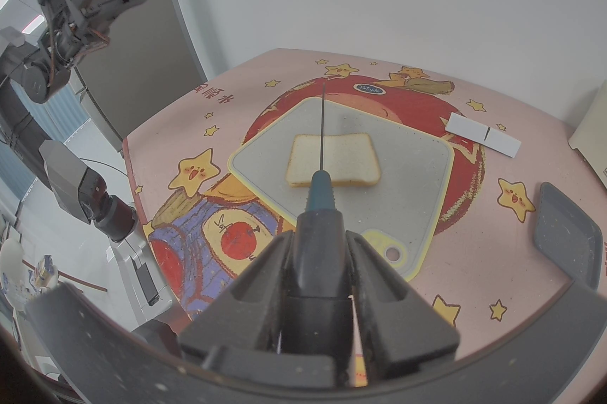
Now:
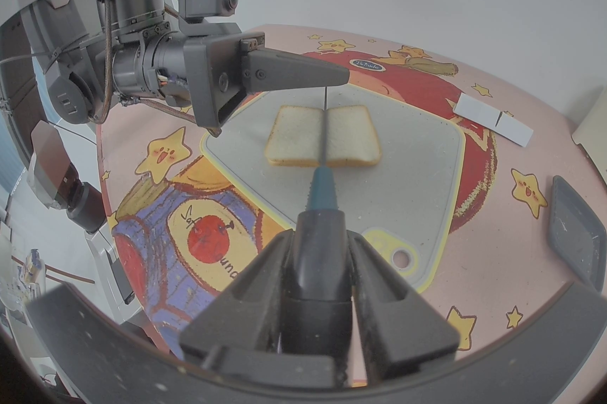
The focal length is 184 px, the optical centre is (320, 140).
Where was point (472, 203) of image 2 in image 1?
[457, 210]
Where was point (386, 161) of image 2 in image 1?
[382, 176]
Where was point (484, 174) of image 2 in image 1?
[470, 185]
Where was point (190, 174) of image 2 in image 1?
[221, 189]
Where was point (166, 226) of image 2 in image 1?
[201, 232]
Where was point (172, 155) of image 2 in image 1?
[203, 173]
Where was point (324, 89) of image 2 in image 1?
[332, 116]
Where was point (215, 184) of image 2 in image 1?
[243, 197]
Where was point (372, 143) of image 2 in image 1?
[373, 166]
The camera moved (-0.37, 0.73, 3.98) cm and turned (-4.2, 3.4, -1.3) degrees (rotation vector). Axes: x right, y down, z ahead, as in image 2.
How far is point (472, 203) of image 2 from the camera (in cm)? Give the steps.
Same point in image 1: (457, 210)
Lens distortion: too large to triangulate
Estimated depth ≈ 12.7 cm
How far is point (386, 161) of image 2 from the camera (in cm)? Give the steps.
Same point in image 1: (382, 176)
Lens distortion: small
Without the rotation = (382, 176) rotated by (4.2, -3.4, 1.3) degrees = (369, 163)
Disparity in x = 369 - 386 = -17 px
Pixels from centre = 369 - 320 = 49 px
Depth = (focal length · move right - pixels from centre · move ahead) / disparity = (184 · (-0.37) - 49 · 3.98) / (-17) = (-68.08 - 195.02) / (-17) = -263.1 / (-17) = 15.5 cm
